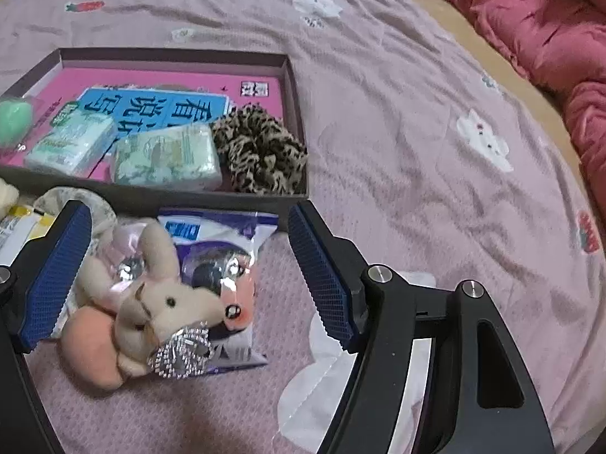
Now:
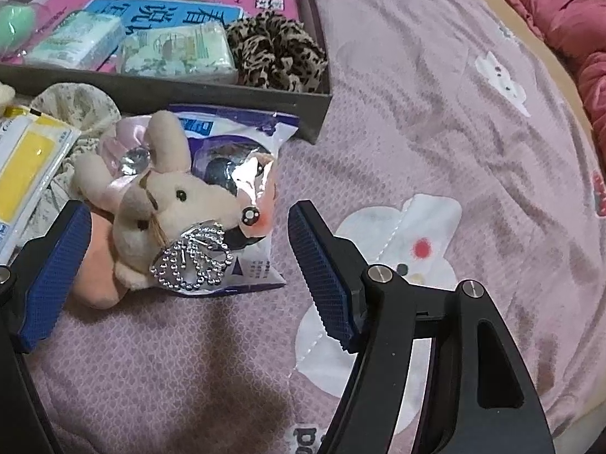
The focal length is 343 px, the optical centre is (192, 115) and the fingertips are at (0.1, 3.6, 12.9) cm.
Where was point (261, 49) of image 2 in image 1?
[245, 150]
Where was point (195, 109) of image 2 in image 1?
[183, 213]
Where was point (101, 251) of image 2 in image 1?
[105, 344]
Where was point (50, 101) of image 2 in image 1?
[52, 202]
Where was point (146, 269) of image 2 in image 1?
[144, 360]
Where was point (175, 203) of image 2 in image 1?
[166, 310]
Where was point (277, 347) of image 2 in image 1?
[261, 415]
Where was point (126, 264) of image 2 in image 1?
[127, 356]
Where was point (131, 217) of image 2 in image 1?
[129, 322]
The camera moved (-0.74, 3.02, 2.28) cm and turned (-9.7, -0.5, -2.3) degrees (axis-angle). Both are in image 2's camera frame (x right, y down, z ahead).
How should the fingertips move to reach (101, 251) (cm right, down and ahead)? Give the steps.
In image 1: (105, 344)
Lens distortion: too large to triangulate
Estimated depth ≈ 13.4 cm
Right of the camera ≈ -3.9 cm
Down from the camera ≈ 5.8 cm
Offset = (right, down, depth) − fingertips = (-3.9, 5.8, 13.4) − (0.1, 3.6, 12.9) = (-4.0, 2.2, 0.5) cm
Would the fingertips close on that exact spot? no
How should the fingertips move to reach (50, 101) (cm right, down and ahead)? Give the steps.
In image 1: (52, 202)
Lens distortion: too large to triangulate
Estimated depth ≈ 21.9 cm
Right of the camera ≈ -9.6 cm
Down from the camera ≈ -1.0 cm
Offset = (right, down, depth) − fingertips = (-9.6, -1.0, 21.9) − (0.1, 3.6, 12.9) = (-9.7, -4.6, 9.0) cm
Would the fingertips close on that exact spot? no
